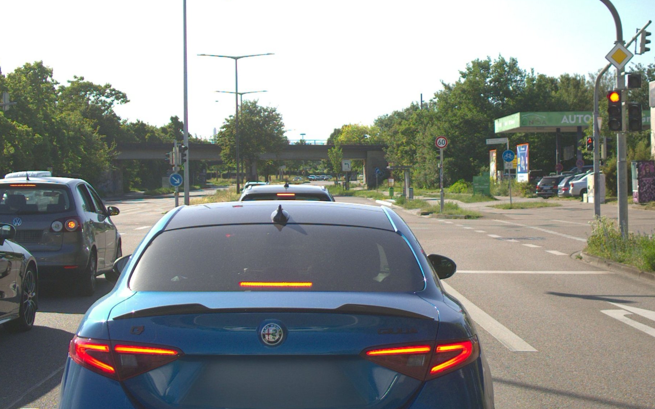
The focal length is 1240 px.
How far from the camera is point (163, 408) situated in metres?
4.63

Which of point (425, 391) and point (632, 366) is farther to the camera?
point (632, 366)

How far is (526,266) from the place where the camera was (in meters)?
22.6

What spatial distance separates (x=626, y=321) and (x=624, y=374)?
4.04 metres

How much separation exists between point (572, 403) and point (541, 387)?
0.62 meters

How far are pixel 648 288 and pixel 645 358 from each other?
7.56 m

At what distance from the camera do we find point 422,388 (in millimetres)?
4686

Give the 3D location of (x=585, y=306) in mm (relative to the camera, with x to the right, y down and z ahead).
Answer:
(3280, 1289, 15711)

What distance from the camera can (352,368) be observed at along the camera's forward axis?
4.56m

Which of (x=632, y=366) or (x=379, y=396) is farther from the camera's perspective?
(x=632, y=366)

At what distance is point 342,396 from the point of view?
4.60 m

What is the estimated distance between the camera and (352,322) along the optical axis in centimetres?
458

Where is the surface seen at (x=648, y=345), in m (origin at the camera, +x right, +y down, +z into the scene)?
(3.09, 1.35, 11.91)

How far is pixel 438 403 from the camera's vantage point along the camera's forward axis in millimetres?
4597

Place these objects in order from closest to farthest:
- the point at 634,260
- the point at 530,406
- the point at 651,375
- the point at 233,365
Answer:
1. the point at 233,365
2. the point at 530,406
3. the point at 651,375
4. the point at 634,260

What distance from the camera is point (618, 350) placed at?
11.5 meters

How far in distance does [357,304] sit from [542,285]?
1410 cm

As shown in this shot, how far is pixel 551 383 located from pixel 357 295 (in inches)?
198

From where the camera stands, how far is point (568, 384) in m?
9.46

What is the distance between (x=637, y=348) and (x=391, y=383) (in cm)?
758

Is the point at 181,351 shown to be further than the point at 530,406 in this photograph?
No

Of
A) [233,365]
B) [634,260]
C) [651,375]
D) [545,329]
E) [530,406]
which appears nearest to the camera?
[233,365]

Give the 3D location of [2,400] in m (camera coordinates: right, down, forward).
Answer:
(-2.25, 1.35, 8.56)
